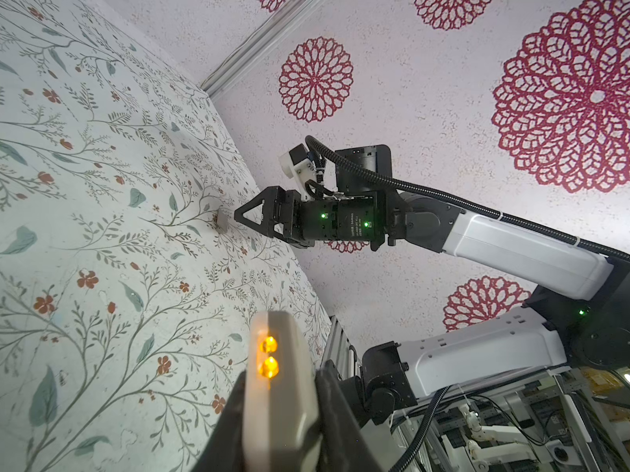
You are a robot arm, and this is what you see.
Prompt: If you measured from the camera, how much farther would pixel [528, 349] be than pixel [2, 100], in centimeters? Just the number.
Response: 18.5

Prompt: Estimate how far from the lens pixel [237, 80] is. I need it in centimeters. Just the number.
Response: 76.5

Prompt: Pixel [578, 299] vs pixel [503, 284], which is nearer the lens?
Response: pixel [578, 299]

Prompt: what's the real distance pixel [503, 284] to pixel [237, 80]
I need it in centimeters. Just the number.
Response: 88.2

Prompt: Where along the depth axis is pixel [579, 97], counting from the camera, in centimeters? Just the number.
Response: 64.2

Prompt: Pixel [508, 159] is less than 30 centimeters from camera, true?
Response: No

